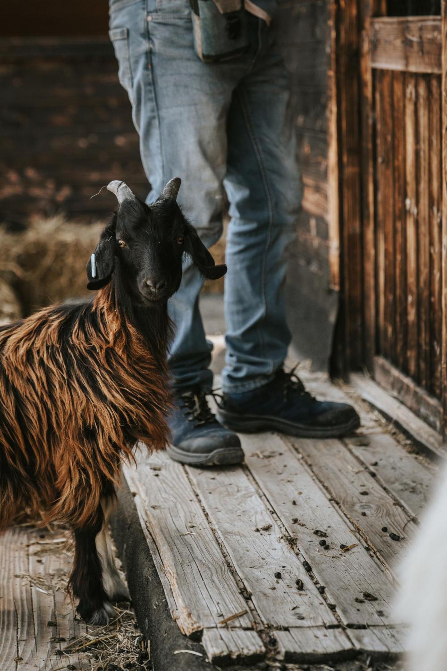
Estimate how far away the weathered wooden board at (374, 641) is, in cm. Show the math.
Endpoints: (348, 636), (401, 636)
True size ~ 14.5 cm
Size in the image = 401 - 348 = 53 px
Focal length ~ 790 px
Distance from the camera = focal length * true size / size in the image = 790 * 14.5 / 53 = 216.1 cm
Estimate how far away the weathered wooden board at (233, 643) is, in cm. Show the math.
Endpoints: (203, 646), (263, 643)
True size ~ 16.1 cm
Size in the image = sqrt((263 - 203)**2 + (646 - 643)**2) = 60 px
Distance from the camera = focal length * true size / size in the image = 790 * 16.1 / 60 = 212.0 cm
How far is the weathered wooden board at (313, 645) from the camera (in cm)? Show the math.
Endpoints: (277, 646), (351, 643)
True size ~ 20.0 cm
Size in the image = sqrt((351 - 277)**2 + (646 - 643)**2) = 74 px
Distance from the camera = focal length * true size / size in the image = 790 * 20.0 / 74 = 213.5 cm
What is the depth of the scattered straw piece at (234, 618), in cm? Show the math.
Endpoints: (219, 624), (247, 610)
True size ~ 8.8 cm
Size in the image = sqrt((247 - 219)**2 + (624 - 610)**2) = 31 px
Distance from the camera = focal length * true size / size in the image = 790 * 8.8 / 31 = 224.3 cm
